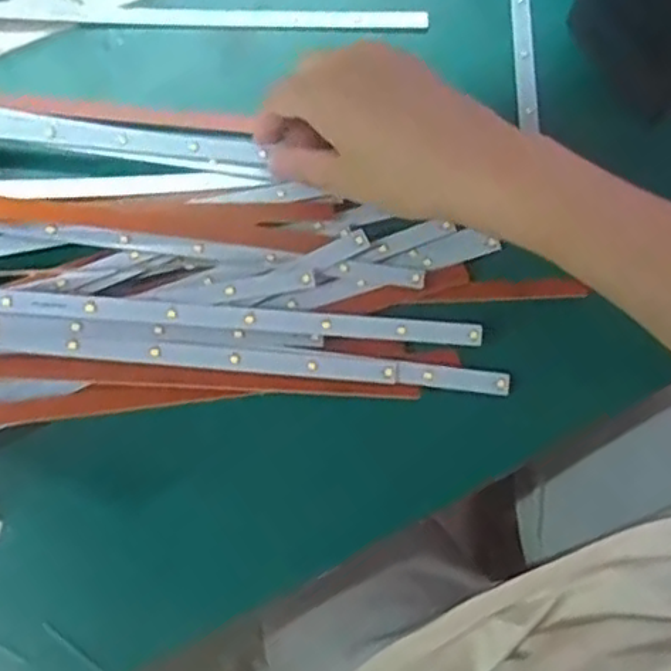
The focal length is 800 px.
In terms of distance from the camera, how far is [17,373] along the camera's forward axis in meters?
0.343

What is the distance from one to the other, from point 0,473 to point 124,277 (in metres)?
0.101

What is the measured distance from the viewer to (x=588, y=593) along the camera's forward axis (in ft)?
1.479

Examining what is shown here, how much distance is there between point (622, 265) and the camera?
1.006 ft

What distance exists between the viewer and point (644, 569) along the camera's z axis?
450 millimetres

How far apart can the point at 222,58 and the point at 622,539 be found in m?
0.346

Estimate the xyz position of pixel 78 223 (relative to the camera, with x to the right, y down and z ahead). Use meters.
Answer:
(-0.115, -0.051, 0.375)

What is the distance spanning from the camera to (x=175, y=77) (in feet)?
1.367

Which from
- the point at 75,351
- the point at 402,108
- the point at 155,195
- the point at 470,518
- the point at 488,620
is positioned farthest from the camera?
the point at 470,518

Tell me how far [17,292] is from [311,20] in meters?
0.201

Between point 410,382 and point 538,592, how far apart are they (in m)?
0.178

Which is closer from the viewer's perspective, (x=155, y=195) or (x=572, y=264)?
(x=572, y=264)

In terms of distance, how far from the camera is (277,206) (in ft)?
1.256

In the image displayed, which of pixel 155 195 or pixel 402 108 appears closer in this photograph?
pixel 402 108

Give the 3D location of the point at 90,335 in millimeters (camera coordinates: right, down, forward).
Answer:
(-102, 0, 350)

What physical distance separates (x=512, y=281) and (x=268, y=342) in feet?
0.386

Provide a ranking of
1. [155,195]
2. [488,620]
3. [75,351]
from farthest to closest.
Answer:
[488,620] > [155,195] > [75,351]

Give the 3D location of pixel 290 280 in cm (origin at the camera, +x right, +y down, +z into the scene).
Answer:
(-1.9, -2.5, 36.3)

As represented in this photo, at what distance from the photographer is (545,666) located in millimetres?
419

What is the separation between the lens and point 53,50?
1.380 feet

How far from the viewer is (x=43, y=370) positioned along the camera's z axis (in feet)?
1.127

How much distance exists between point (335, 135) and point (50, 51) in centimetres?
18.3

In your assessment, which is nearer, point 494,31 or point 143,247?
point 143,247
